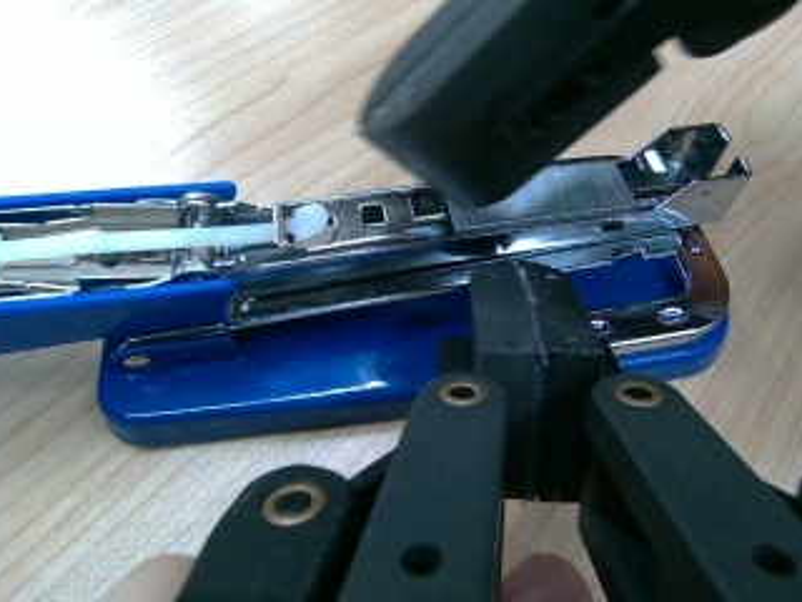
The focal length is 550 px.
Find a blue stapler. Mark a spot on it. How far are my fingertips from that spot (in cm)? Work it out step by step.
Where the fingertips would meet: pixel (507, 337), depth ~ 11.4 cm
Blue stapler: pixel (271, 312), depth ~ 10.1 cm
Forward = object depth - fingertip depth = 10.1 - 11.4 = -1.3 cm
Right of the fingertips ~ -4.5 cm
Down from the fingertips ~ -0.5 cm
Distance = sqrt(forward**2 + right**2 + down**2) = sqrt((-1.3)**2 + (-4.5)**2 + (-0.5)**2) = 4.7 cm
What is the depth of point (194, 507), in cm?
10.1
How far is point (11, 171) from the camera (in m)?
0.14
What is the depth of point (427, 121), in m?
0.07
